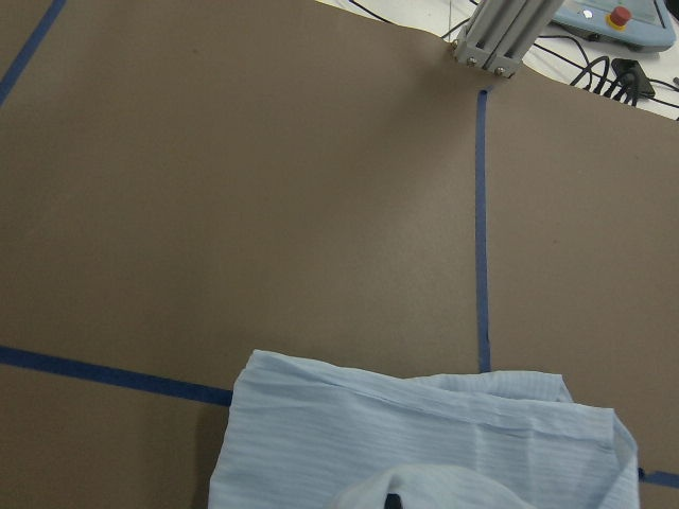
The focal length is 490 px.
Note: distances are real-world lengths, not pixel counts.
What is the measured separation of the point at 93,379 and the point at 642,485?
0.392 metres

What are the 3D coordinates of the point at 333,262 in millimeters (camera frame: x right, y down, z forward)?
(-5, 4, 381)

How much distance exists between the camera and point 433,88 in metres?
0.494

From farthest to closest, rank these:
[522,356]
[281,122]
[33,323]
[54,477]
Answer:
[281,122] > [522,356] > [33,323] > [54,477]

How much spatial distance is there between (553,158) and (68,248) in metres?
0.439

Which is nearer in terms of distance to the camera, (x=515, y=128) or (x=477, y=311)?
(x=477, y=311)

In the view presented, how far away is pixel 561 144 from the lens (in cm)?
50.7

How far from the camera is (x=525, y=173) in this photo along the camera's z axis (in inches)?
18.73

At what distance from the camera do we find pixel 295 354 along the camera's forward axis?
0.342 m

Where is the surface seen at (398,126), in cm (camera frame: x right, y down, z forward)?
(5.4, -12.2, 46.0)

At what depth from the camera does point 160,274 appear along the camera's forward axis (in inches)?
13.51

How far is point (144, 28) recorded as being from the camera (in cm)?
43.5

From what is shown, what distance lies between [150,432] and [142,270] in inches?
4.23

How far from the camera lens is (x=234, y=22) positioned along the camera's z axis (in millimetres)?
465

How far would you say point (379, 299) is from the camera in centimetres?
37.7

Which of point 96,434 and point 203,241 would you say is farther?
point 203,241

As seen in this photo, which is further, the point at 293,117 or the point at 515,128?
the point at 515,128

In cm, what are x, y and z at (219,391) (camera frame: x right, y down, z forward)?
(-7.8, 8.7, 31.9)

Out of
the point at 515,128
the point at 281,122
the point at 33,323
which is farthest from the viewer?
the point at 515,128

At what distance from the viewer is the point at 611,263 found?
454 mm

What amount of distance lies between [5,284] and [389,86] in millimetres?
361

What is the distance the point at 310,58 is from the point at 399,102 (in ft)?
0.310

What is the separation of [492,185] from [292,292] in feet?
0.727
